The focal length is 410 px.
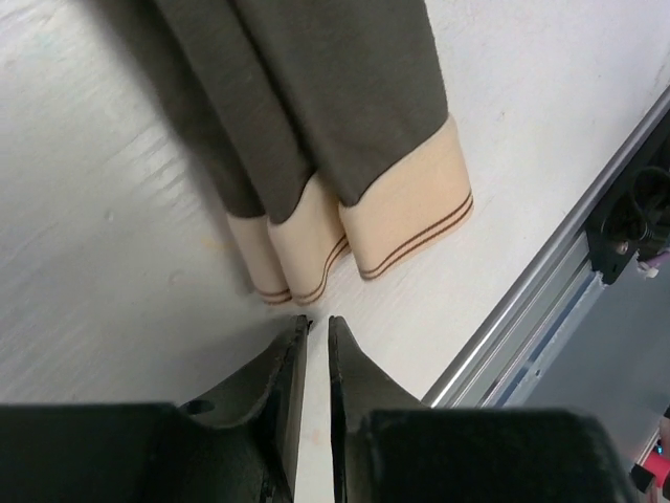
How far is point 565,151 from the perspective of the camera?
230 mm

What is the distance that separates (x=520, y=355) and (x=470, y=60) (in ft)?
0.61

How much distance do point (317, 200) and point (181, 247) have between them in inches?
1.69

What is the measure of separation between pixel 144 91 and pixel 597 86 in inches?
9.43

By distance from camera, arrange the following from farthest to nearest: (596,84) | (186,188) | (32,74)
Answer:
(596,84) > (186,188) > (32,74)

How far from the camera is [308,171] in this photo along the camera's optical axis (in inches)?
4.17

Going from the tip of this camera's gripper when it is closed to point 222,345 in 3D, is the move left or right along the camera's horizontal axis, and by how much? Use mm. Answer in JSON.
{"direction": "left", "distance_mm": 32}

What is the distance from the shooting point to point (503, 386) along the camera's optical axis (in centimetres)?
26.2

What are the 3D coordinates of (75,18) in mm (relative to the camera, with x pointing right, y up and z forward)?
(-59, 53, 90)

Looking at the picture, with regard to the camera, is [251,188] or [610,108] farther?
[610,108]

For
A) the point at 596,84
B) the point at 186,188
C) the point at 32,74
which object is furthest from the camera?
the point at 596,84

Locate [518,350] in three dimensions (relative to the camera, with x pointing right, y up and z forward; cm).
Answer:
(11.4, -6.2, 26.2)

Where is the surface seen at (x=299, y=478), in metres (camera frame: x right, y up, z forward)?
(-0.018, -0.098, 0.179)

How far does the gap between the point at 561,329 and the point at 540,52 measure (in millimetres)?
185

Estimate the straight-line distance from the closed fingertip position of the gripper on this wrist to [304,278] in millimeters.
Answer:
38

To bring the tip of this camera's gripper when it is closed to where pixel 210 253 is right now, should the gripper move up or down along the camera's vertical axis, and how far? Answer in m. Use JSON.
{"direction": "up", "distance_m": 0.025}

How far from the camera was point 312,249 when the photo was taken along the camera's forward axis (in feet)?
0.37

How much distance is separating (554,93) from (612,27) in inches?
2.33

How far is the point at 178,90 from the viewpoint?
3.76 inches

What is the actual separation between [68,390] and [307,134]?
0.313 ft

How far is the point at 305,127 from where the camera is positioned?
98 millimetres

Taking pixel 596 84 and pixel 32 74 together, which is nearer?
pixel 32 74

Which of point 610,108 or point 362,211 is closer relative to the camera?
point 362,211

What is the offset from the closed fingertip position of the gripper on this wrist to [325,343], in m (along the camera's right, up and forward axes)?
(0.001, -0.011, 0.015)

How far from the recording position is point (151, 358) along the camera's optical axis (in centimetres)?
12.3

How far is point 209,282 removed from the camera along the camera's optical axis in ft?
0.42

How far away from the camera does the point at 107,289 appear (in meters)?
0.11
